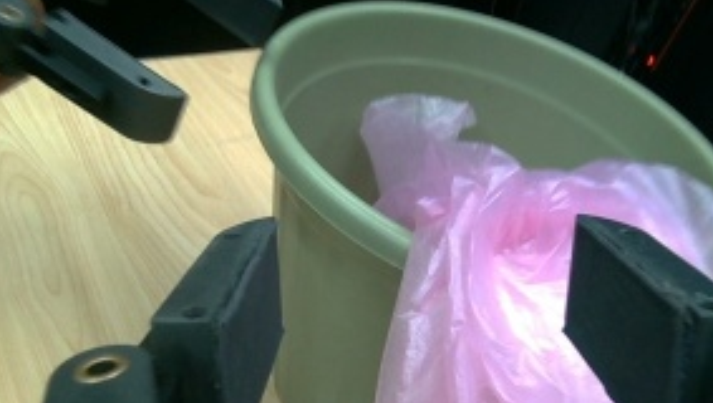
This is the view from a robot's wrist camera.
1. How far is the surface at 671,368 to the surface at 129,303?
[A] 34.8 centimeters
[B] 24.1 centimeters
[A] 34.8 centimeters
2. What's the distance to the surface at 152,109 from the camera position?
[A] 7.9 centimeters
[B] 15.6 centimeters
[B] 15.6 centimeters
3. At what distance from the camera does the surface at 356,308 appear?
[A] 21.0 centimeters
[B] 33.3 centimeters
[A] 21.0 centimeters
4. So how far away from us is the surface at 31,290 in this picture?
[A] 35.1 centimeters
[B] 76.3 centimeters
[A] 35.1 centimeters
